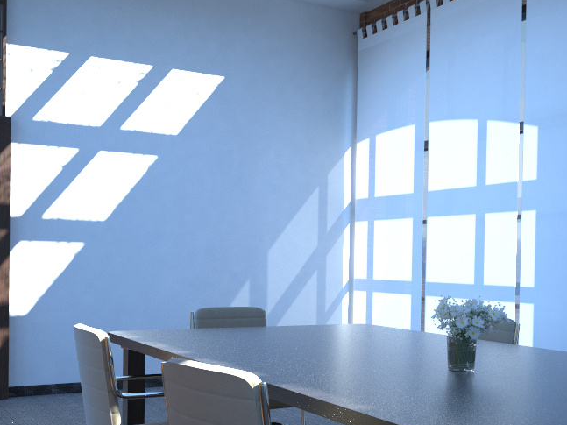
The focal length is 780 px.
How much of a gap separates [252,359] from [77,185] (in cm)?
440

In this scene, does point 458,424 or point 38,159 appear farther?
point 38,159

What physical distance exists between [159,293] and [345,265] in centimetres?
214

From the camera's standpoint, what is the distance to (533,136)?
20.4 feet

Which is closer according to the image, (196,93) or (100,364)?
(100,364)

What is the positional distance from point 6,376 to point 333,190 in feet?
12.4

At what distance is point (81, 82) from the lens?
7365mm

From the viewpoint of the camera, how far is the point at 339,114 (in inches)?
339

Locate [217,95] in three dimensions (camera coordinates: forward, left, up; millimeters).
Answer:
(7975, 648, 1165)

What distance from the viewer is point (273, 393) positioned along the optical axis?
265 cm

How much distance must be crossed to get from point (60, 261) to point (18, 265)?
349mm

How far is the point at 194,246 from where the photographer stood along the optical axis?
25.5 ft

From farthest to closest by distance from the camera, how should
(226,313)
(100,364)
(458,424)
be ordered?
(226,313) → (100,364) → (458,424)

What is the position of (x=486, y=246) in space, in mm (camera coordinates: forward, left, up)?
(6630, -1763, -292)

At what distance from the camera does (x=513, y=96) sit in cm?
646

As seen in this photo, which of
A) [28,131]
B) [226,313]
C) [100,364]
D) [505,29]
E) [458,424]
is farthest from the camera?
[28,131]

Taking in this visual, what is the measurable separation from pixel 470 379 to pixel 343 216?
5.81 meters

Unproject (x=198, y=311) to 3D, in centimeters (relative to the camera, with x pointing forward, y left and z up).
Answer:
(514, 56, -65)

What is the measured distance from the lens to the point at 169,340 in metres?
4.12

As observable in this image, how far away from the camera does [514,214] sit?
6353 millimetres

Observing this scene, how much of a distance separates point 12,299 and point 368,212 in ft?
11.9

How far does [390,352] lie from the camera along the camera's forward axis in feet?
12.0

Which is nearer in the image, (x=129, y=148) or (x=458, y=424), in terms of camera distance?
(x=458, y=424)
